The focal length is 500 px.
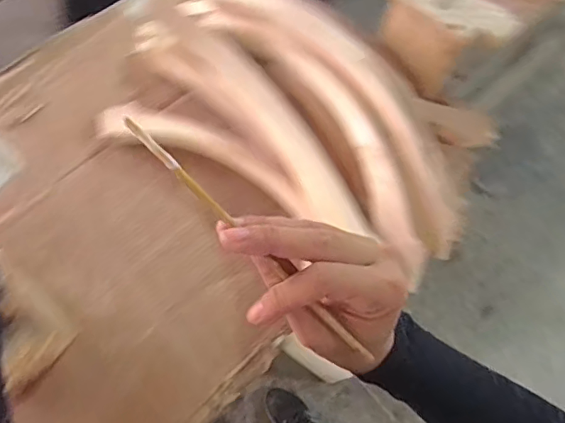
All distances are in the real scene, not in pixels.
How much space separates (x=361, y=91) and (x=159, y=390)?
0.467m

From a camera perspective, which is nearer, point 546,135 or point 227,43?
point 227,43

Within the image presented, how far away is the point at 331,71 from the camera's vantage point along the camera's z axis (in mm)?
670

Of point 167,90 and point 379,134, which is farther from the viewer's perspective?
point 167,90

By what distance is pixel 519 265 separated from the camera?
160.2 cm

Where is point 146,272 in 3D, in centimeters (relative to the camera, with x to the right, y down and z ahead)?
(-19.3, 8.3, 69.4)

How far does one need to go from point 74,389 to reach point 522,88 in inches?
70.24

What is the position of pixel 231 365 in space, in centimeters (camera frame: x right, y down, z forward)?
(-7.1, 20.2, 67.6)

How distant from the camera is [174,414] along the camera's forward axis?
0.640m

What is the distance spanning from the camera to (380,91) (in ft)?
2.176

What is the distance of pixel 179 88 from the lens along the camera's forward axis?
2.528 ft

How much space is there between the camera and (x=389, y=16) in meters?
0.769

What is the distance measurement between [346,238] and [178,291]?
450mm

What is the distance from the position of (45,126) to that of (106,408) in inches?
17.39

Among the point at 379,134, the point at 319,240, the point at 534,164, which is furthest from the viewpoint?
the point at 534,164

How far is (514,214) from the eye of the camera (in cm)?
163.3

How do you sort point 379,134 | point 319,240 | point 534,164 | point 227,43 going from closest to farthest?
point 319,240 < point 379,134 < point 227,43 < point 534,164

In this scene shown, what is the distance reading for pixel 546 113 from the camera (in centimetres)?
188.7

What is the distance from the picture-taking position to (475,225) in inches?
67.03

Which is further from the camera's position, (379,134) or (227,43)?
(227,43)

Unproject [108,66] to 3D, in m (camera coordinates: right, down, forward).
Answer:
(-0.300, -0.249, 0.824)

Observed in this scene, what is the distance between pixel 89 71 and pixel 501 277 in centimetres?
133.8

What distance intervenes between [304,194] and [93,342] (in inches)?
13.02
